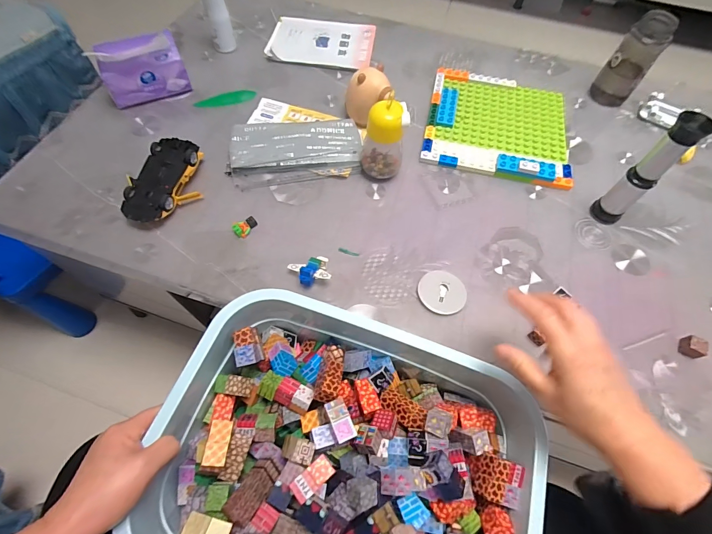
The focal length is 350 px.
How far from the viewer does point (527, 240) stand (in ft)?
1.76

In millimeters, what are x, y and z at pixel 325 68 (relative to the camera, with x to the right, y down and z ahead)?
(-62, -401, 711)

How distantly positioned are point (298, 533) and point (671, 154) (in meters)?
0.61

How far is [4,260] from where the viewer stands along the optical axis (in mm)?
704

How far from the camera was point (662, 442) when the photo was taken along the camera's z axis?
274 millimetres

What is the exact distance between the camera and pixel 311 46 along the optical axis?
28.73 inches

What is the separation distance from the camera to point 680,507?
24.8 centimetres

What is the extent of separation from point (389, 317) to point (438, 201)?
219mm

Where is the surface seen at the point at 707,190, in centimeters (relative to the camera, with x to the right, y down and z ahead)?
(59.5, -12.9, 59.5)

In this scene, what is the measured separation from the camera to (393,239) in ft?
1.74

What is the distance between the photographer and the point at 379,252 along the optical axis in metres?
0.52

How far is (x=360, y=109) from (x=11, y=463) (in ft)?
3.31

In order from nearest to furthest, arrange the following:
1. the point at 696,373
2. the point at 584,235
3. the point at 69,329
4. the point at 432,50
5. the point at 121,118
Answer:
the point at 696,373, the point at 584,235, the point at 121,118, the point at 432,50, the point at 69,329

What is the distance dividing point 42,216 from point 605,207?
837mm

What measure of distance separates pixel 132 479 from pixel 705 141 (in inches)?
39.01

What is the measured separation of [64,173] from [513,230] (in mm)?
720

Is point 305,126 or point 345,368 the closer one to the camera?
point 345,368

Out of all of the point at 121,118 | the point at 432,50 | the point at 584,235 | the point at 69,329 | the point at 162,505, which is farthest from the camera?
the point at 69,329

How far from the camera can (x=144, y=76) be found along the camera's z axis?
0.60m

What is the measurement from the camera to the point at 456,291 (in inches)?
19.19

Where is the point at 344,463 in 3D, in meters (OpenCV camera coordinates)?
(-0.012, 0.210, 0.376)

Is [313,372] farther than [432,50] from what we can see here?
No

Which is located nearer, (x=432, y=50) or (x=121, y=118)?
(x=121, y=118)
